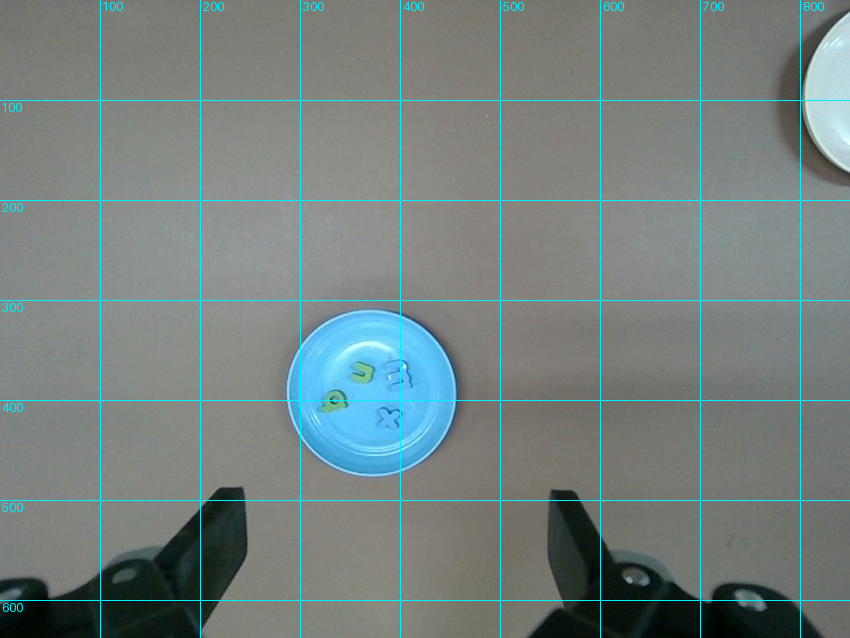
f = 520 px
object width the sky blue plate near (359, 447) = 201 millimeters.
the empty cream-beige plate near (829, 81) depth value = 570 millimeters.
